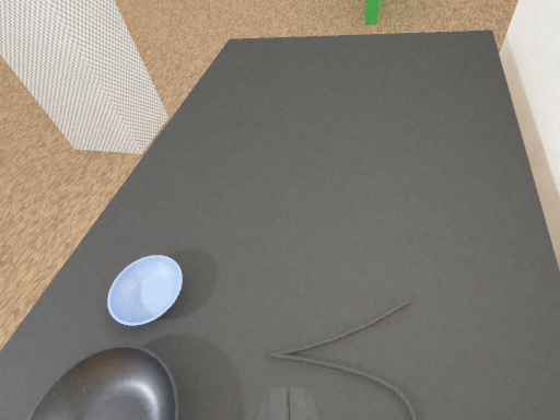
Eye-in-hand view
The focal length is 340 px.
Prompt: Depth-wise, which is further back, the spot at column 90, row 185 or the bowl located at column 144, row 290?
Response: The spot at column 90, row 185.

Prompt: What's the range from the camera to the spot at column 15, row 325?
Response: Approximately 1374 millimetres.

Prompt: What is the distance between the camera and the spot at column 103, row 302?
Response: Approximately 445 millimetres.

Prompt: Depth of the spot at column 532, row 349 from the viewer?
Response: Approximately 338 millimetres.

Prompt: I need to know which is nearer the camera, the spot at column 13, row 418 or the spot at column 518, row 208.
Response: The spot at column 13, row 418.

